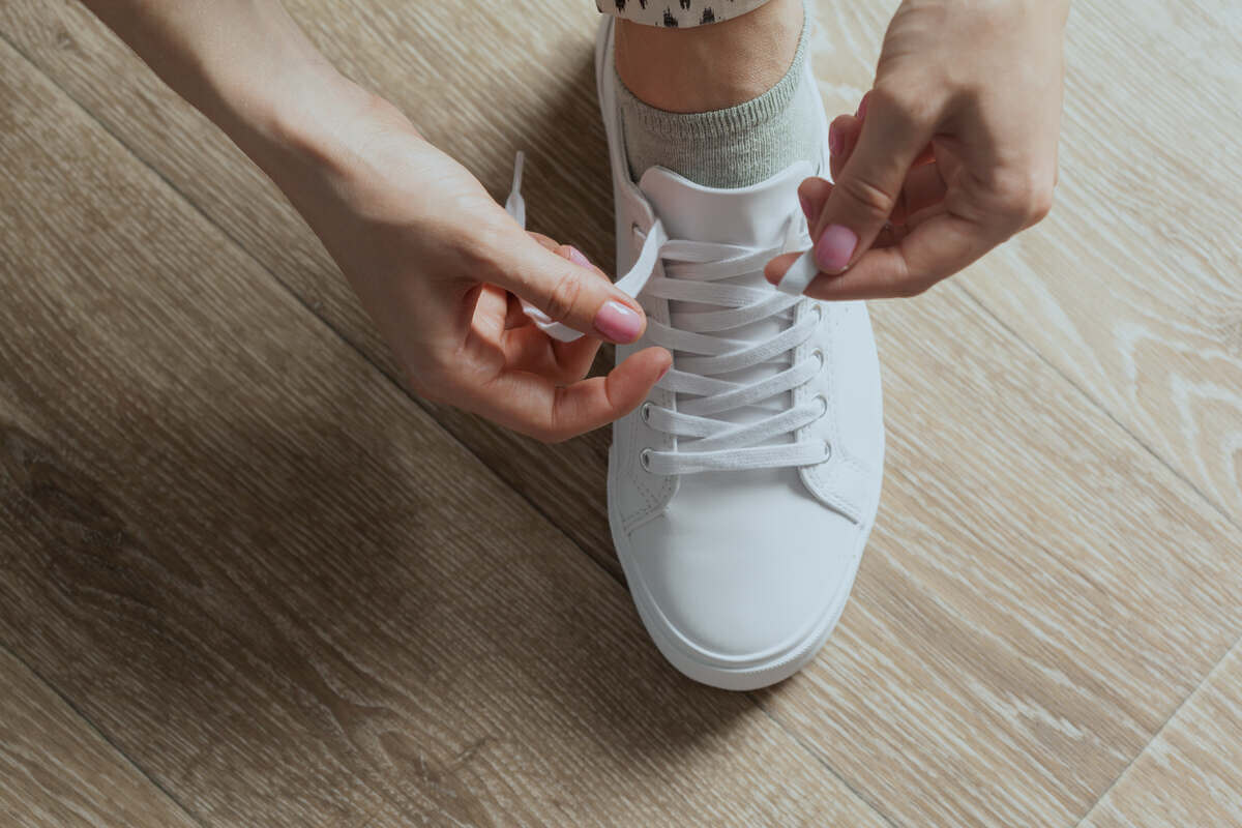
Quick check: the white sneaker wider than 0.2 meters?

no

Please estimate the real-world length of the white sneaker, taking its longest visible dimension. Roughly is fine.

0.26 meters

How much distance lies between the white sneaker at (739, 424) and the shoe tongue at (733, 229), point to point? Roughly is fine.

0.08 meters

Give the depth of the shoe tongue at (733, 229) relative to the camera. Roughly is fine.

0.48 meters

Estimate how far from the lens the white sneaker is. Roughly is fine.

0.50 meters

